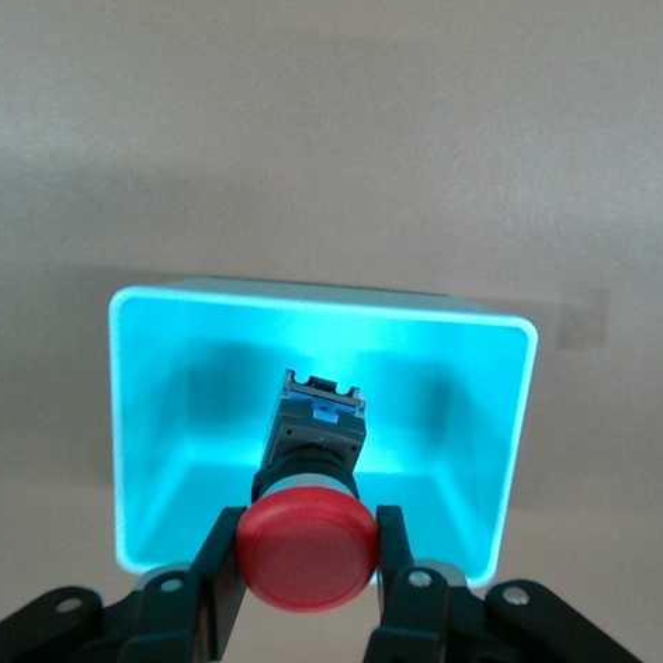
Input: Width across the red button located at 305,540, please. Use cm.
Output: roughly 3.5 cm
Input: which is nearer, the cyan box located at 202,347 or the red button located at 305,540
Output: That's the red button.
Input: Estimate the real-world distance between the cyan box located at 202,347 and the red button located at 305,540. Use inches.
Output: I'd say 5.4 in.
